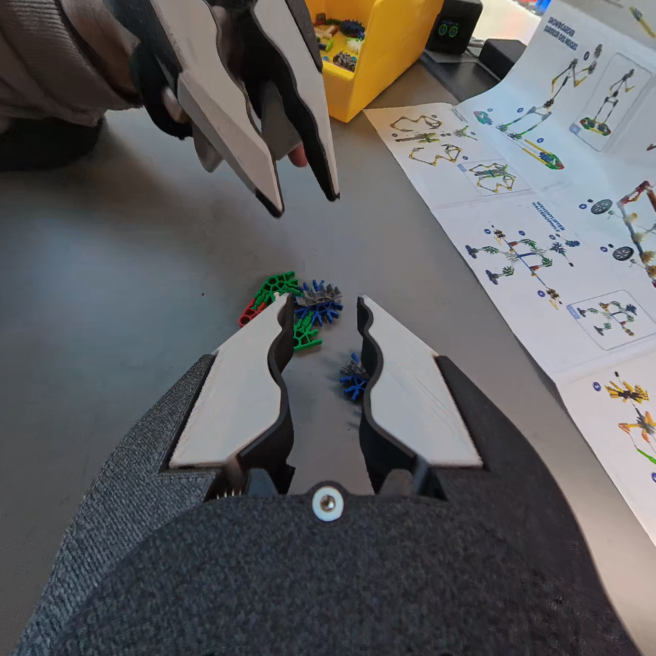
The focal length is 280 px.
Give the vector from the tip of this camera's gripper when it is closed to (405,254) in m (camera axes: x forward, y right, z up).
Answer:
(0.094, 0.069, 0.052)

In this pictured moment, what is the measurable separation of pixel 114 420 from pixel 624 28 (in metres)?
0.52

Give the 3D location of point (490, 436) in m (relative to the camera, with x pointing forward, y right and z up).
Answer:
(0.069, 0.041, -0.027)

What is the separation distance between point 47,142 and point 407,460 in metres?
0.37

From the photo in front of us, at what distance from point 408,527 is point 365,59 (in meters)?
0.38

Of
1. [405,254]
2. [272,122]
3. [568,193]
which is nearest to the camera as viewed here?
[272,122]

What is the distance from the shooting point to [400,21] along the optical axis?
30.0cm

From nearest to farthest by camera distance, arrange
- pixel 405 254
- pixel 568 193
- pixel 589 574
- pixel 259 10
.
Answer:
pixel 589 574, pixel 259 10, pixel 405 254, pixel 568 193

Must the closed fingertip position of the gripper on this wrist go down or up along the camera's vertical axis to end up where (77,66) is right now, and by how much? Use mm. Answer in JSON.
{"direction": "up", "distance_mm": 153}

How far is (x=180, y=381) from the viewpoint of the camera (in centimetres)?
8.5

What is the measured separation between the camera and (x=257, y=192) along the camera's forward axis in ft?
0.44

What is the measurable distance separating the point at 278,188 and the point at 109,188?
8.00 inches

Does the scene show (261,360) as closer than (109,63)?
Yes

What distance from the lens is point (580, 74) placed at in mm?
298

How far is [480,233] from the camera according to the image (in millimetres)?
271

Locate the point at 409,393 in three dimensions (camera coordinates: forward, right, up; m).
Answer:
(0.081, 0.024, -0.019)

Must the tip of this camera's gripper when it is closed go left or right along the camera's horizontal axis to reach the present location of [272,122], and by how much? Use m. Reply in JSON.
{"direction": "left", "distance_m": 0.035}

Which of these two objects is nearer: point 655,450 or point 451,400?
point 451,400

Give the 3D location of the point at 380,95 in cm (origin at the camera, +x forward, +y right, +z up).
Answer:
(37.6, 7.2, 31.7)

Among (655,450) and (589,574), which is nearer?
(589,574)

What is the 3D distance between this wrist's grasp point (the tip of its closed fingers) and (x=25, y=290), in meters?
0.21

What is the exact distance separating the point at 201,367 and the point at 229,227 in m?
0.18

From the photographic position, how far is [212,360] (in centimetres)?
9.3

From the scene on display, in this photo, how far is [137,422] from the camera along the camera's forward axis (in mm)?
159

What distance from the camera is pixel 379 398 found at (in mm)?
79

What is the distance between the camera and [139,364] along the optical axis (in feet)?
0.57
